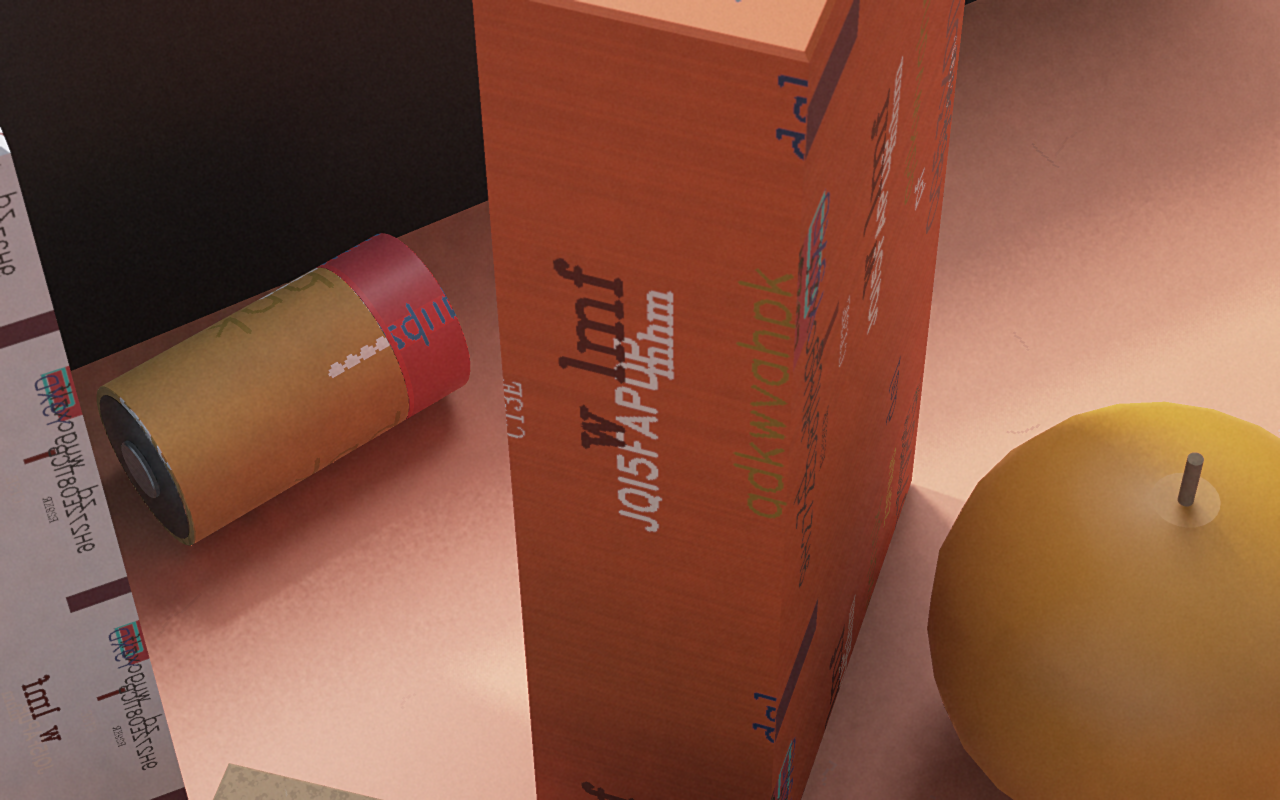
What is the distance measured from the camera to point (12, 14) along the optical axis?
0.446 m

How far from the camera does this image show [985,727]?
416mm

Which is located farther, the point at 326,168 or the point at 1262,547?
the point at 326,168

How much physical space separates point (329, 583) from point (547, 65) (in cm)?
19.5

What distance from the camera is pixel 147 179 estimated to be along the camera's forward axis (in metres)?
0.489

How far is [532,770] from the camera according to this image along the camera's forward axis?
1.493 ft

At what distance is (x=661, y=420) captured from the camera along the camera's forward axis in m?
0.349

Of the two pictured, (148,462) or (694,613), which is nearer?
(694,613)

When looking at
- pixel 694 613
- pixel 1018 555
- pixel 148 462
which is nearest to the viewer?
pixel 694 613

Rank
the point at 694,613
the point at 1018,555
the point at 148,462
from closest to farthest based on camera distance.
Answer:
the point at 694,613 → the point at 1018,555 → the point at 148,462

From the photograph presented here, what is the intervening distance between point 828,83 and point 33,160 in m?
0.210

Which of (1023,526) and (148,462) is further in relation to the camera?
(148,462)

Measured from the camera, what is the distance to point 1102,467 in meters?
0.412

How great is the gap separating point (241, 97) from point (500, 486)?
8.6cm

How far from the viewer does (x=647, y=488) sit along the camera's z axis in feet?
1.186

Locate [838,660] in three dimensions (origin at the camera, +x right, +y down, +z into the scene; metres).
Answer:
(0.034, 0.045, 0.452)

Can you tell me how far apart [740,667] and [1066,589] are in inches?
2.10

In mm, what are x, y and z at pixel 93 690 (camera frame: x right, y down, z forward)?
(-82, 43, 394)

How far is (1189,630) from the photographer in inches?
15.59

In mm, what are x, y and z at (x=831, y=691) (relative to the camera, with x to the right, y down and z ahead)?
(33, 50, 453)

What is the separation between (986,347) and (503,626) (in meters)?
0.113

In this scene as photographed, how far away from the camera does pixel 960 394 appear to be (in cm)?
50.7

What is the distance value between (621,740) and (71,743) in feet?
0.277
